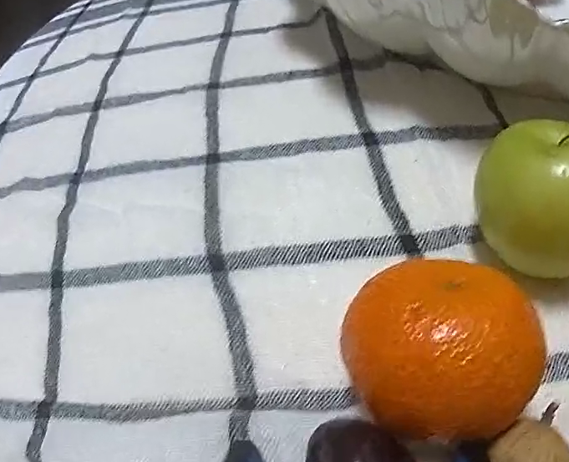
What is the distance between the camera and the spot at (117, 94) (mm)? A rough figure will do. Return JSON.
Answer:
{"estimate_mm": 250}
whether the spot at (534, 436) is farther from the viewer than the spot at (553, 218)
Return JSON.
Answer:
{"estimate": false}
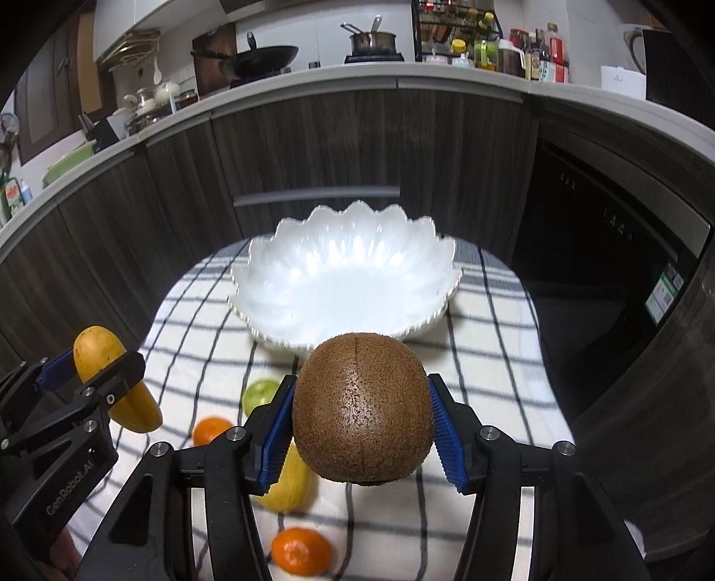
What is the distance between the camera and the spot at (410, 378) (mm)? A rough figure will do. Return JSON.
Answer:
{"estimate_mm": 93}
whether the spot at (170, 350) is farther from the viewer than the spot at (338, 409)
Return JSON.
Answer:
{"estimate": true}
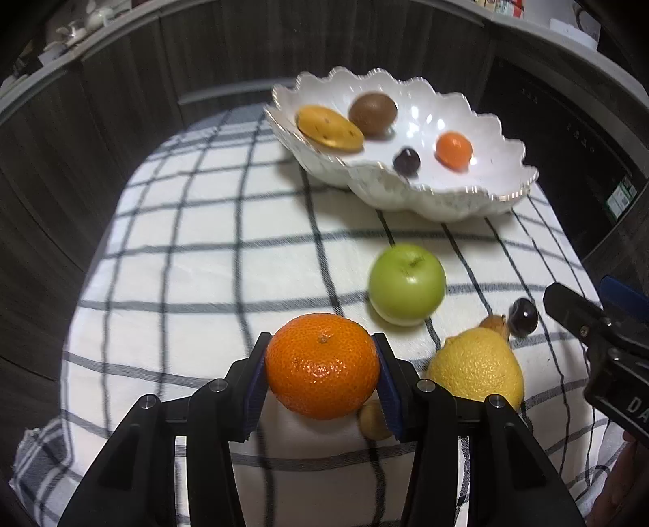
What is the distance between the camera and the spot at (311, 78) (mm)? A rough figure will do. Return JSON.
Answer:
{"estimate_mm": 242}
whether the spot at (443, 100) is farther from the viewer than the spot at (340, 412)
Return JSON.
Answer:
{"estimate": true}
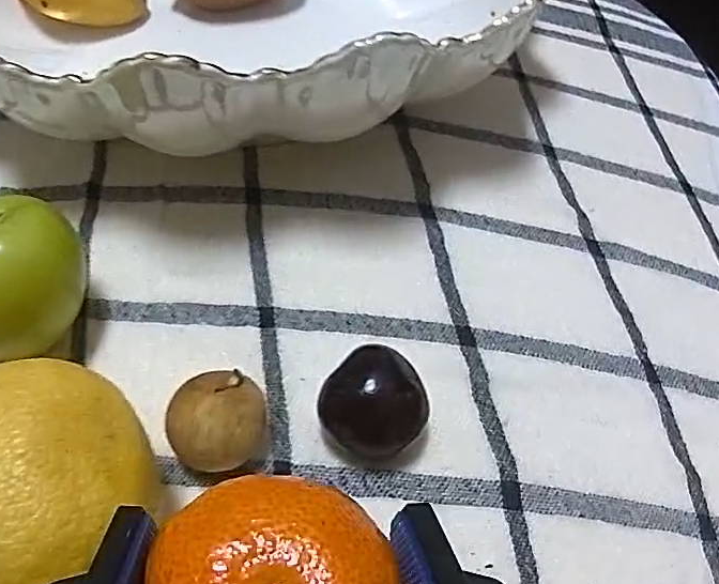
What is the distance between the camera and the spot at (603, 486) (mm)? A rough figure will do. Return JSON.
Answer:
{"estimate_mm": 174}
whether the spot at (654, 556) is farther from the viewer than the spot at (448, 561)
Return JSON.
Answer:
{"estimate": true}
